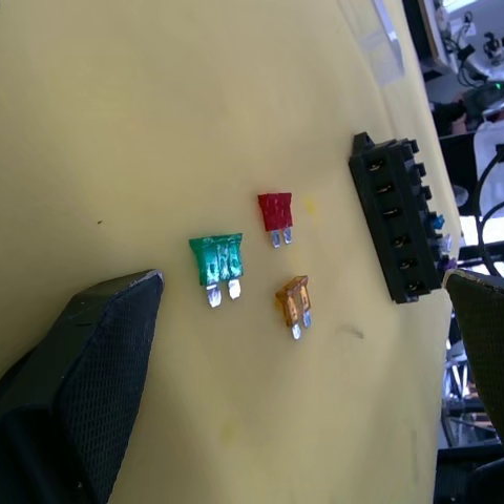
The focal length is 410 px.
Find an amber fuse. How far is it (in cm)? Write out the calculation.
Pixel: (292, 300)
Opposite edges: (291, 279), (296, 338)
Size in pixels = √((296 − 291)² + (338 − 279)²) = 59 px
Actual size ≈ 2.1 cm
Depth = focal length × actual size ÷ size in pixels = 410 × 2.1 ÷ 59 = 14.6 cm
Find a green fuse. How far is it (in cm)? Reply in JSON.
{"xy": [216, 260], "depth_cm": 11.5}
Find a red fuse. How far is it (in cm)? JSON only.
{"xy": [274, 210], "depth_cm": 14.7}
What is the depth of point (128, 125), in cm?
10.0
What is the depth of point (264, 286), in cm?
13.7
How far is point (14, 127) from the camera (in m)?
0.08
